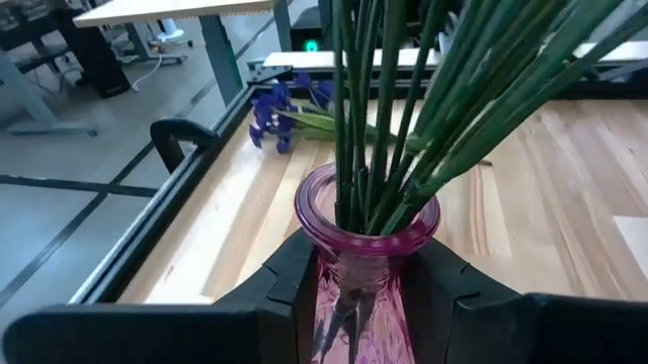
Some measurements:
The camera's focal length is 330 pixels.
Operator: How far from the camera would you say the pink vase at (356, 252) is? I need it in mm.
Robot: Estimated at 79 mm.
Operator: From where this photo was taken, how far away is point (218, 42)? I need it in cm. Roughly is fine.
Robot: Looks like 142 cm.
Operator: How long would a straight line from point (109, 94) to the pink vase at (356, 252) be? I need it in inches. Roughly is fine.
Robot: About 129 in.
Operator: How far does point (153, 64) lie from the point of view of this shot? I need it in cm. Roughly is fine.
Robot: 311 cm.
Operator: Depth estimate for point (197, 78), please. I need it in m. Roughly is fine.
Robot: Around 2.75 m.
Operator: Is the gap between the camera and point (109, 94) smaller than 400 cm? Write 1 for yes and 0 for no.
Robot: 1
